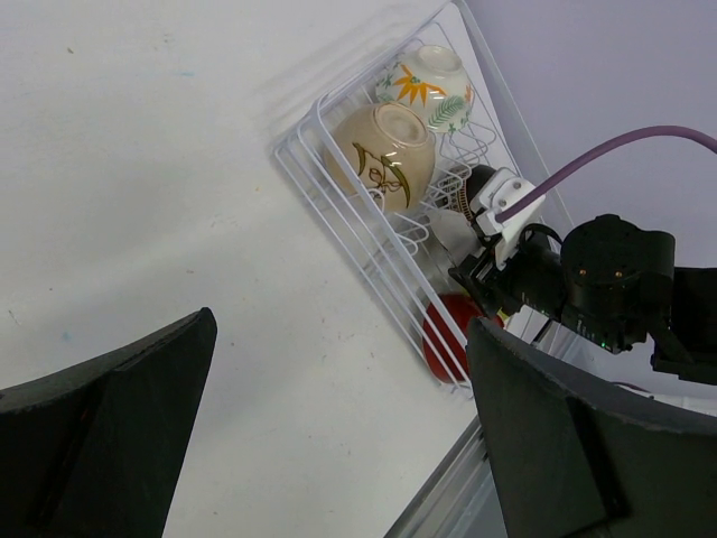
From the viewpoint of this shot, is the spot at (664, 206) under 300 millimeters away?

No

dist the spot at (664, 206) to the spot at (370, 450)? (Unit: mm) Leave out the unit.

599

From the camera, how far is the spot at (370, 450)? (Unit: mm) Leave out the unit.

489

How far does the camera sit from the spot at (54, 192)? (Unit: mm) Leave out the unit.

323

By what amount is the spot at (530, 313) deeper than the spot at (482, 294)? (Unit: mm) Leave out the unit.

322

